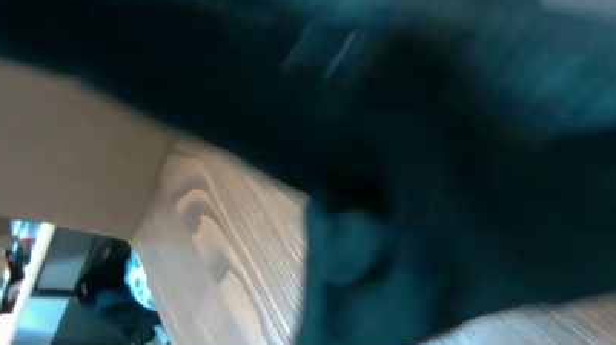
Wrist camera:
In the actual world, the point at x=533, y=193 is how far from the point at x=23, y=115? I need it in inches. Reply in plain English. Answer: A string stretched from the point at x=533, y=193 to the point at x=23, y=115 would measure 31.2 in.
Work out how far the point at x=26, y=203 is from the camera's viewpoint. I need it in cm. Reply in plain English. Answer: From the lens, the point at x=26, y=203 is about 90.3 cm away.
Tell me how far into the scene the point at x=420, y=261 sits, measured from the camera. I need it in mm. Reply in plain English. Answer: The distance between the lens and the point at x=420, y=261 is 424 mm.
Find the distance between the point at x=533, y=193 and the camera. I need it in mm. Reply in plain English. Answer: The camera is separated from the point at x=533, y=193 by 352 mm.
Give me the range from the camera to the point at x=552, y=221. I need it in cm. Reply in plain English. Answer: The distance between the lens and the point at x=552, y=221 is 33.5 cm.
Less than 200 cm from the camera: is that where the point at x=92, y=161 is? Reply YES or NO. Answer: YES
